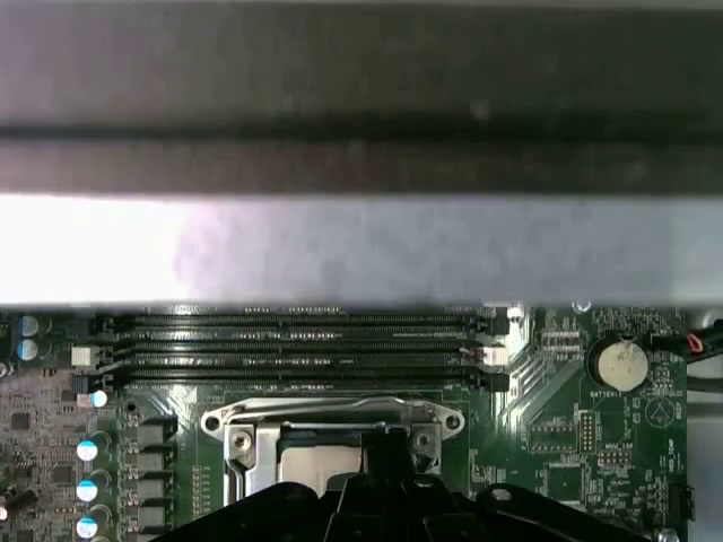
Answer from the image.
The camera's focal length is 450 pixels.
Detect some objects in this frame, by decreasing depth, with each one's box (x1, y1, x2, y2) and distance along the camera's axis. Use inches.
- black memory slot: [116, 325, 474, 343], 6.9 in
- black memory slot: [113, 311, 484, 331], 6.8 in
- black memory slot: [121, 352, 463, 369], 6.8 in
- green motherboard: [0, 304, 691, 542], 6.8 in
- cylindrical capacitor: [76, 505, 112, 540], 6.7 in
- cylindrical capacitor: [18, 315, 53, 338], 6.5 in
- cylindrical capacitor: [16, 338, 53, 361], 6.5 in
- cylindrical capacitor: [77, 431, 111, 462], 6.5 in
- cylindrical capacitor: [76, 470, 112, 502], 6.4 in

